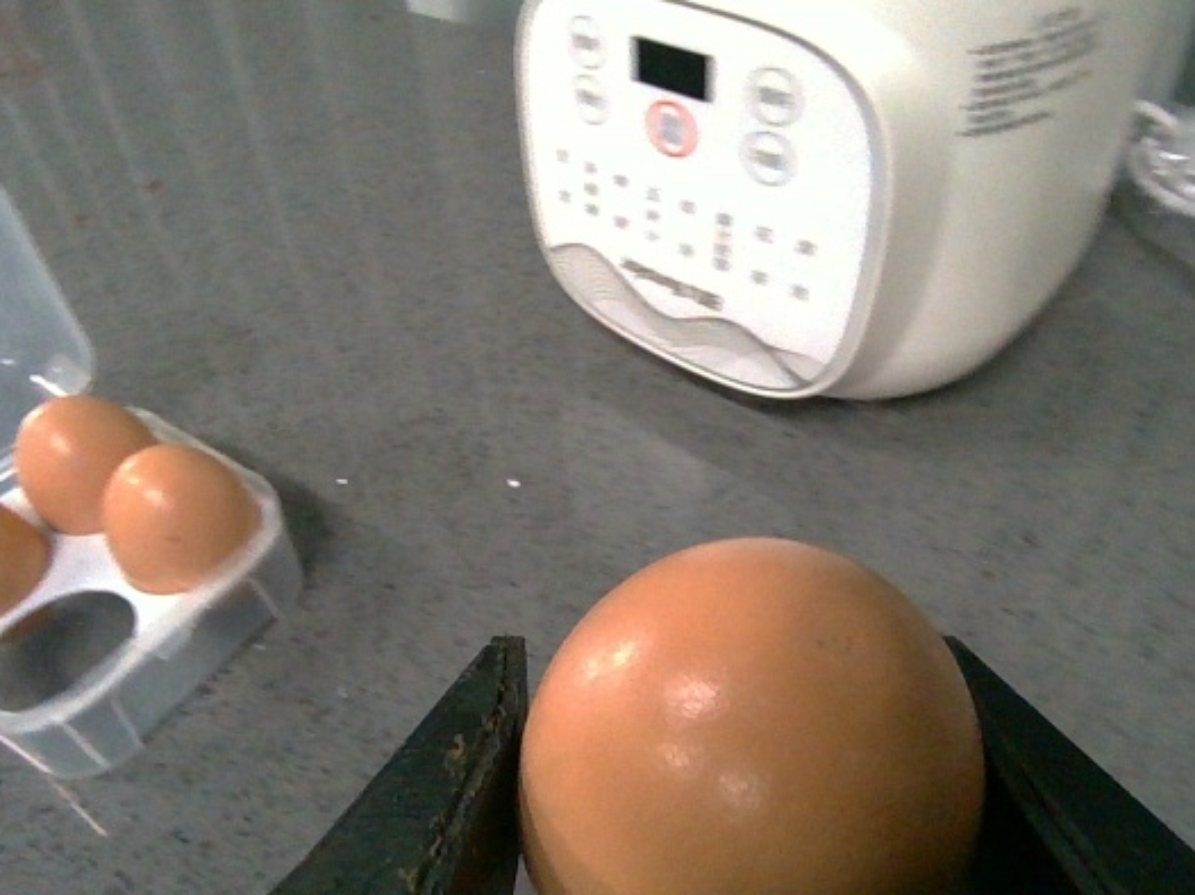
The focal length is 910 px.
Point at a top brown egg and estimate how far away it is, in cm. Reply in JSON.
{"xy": [76, 437], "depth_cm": 28.2}
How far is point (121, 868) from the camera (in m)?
0.24
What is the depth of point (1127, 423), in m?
0.34
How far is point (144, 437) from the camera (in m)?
0.30
